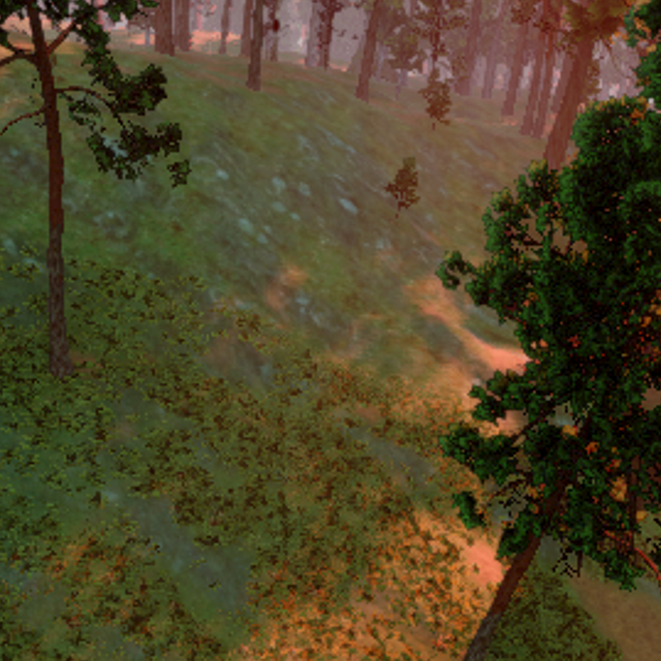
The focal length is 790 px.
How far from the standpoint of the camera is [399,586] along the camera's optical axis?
29.4 meters

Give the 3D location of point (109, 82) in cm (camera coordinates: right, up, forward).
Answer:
(-689, 753, 2763)

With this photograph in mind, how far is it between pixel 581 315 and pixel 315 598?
1728 centimetres

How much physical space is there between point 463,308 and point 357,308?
7.59 meters

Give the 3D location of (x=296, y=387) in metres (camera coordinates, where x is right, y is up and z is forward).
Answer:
(-1.55, -2.88, 37.90)

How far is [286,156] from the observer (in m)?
50.1

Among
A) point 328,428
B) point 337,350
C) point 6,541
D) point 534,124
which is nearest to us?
point 6,541

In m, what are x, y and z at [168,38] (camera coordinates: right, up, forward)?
(-11.53, 20.55, 63.99)

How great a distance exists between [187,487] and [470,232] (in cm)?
3118

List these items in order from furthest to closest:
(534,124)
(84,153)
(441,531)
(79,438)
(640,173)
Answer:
1. (534,124)
2. (84,153)
3. (441,531)
4. (79,438)
5. (640,173)

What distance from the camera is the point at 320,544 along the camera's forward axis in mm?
30218

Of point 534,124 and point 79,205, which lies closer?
point 79,205

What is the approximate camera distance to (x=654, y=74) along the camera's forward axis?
1500cm

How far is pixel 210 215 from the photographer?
4375cm

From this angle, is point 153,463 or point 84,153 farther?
point 84,153

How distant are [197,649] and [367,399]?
1583 centimetres

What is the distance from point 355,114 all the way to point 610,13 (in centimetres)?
1804

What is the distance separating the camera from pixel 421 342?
42.5m

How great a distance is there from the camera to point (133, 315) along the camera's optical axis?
122 feet

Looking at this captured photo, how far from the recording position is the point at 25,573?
26.2m

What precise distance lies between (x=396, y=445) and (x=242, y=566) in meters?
10.5

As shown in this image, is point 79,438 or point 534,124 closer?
point 79,438

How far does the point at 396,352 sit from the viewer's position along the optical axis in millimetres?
41262
